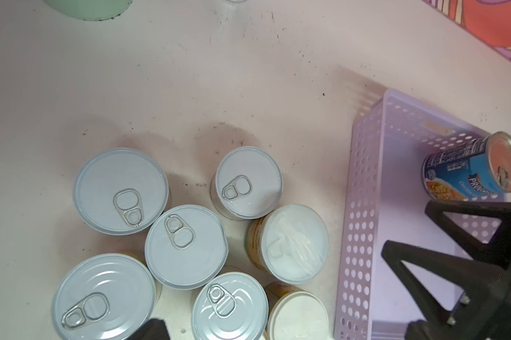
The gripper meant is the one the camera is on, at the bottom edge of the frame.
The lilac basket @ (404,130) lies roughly 0.41 m from the fingertips.
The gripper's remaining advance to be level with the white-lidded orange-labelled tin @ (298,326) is 0.11 m.
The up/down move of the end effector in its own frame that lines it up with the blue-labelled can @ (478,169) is 0.05 m down.
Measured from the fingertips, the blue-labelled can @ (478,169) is 0.40 m away.
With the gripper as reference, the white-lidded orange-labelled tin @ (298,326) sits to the right.
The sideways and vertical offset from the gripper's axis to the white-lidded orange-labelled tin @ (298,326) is 0.01 m right and 0.14 m down.
